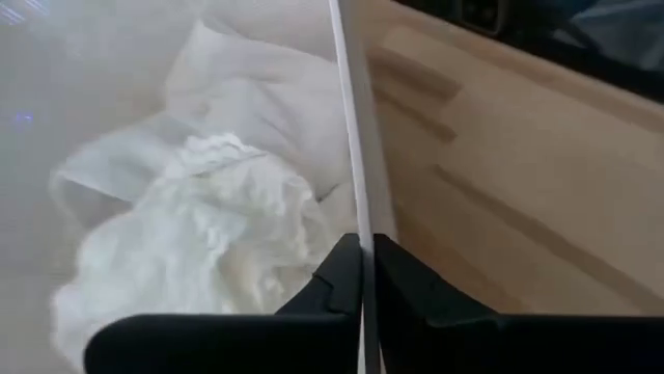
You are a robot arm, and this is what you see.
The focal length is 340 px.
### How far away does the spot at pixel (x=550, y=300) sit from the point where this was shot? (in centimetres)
24.5

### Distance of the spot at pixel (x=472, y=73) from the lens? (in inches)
12.2

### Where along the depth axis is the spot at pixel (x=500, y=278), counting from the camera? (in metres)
0.260

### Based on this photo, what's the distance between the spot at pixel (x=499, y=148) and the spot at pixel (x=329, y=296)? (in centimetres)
26.7

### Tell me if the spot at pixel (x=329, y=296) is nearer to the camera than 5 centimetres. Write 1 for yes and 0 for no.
0

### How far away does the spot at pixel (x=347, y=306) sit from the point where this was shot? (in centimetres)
6.0

